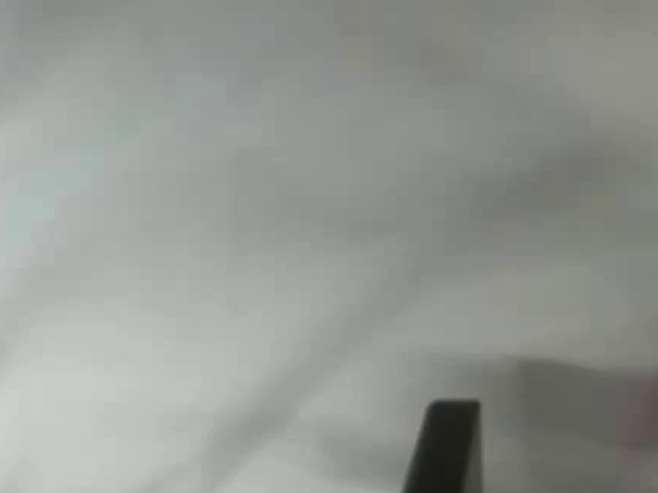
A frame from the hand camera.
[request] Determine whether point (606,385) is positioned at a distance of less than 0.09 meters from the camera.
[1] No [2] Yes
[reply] 1
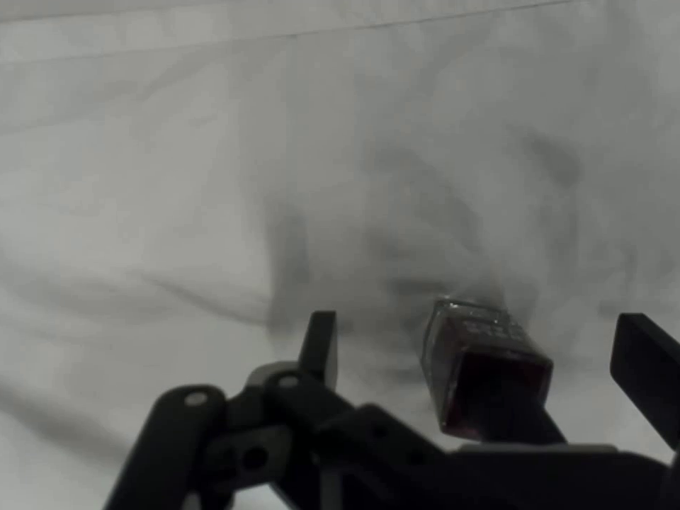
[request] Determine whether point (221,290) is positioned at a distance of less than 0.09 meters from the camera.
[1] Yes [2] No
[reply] 2
